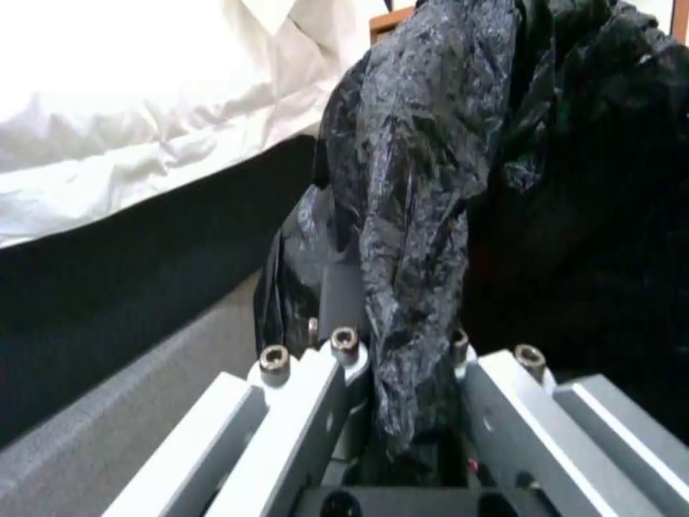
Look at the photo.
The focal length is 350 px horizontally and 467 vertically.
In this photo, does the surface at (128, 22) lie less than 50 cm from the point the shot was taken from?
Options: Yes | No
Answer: Yes
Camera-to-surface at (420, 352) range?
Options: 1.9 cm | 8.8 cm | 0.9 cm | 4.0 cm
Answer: 8.8 cm
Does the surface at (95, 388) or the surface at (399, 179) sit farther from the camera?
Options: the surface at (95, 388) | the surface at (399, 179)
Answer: the surface at (95, 388)
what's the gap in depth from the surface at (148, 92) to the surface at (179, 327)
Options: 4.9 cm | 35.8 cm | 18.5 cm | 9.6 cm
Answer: 9.6 cm
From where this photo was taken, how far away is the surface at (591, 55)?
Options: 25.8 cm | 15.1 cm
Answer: 15.1 cm
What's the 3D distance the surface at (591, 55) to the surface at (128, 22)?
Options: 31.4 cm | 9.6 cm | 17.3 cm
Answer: 31.4 cm
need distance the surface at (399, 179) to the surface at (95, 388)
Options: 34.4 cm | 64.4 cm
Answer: 34.4 cm
